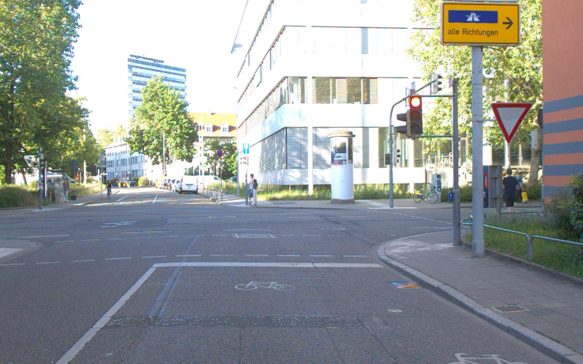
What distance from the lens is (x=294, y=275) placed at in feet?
32.8

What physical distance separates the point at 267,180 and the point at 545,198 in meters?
46.9

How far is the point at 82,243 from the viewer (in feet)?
51.2

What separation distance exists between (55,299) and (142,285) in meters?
1.26

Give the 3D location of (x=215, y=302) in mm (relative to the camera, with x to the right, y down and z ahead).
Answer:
(-966, 1456, 7680)

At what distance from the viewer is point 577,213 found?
973 centimetres

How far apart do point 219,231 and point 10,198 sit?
2236cm

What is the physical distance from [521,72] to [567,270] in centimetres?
2665

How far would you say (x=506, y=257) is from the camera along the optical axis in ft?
35.7

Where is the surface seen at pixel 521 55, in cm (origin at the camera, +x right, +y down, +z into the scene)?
(1284, -674, 3443)

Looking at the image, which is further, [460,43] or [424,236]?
[424,236]

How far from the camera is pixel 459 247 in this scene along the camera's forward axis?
1313 cm

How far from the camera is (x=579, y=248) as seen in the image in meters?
10.2

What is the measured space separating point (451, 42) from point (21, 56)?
90.5 ft

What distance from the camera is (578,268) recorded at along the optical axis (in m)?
9.00

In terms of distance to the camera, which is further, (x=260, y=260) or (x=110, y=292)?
(x=260, y=260)

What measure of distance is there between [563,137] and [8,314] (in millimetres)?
14636

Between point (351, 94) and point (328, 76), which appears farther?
point (351, 94)

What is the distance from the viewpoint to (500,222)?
13.1 meters

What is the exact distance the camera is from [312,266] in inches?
439

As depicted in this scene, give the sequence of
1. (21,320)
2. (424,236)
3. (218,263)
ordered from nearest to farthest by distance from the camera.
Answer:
(21,320) < (218,263) < (424,236)

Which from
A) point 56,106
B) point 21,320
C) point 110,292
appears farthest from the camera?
point 56,106

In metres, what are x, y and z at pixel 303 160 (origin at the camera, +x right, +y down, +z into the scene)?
(0.90, -1.61, 47.35)
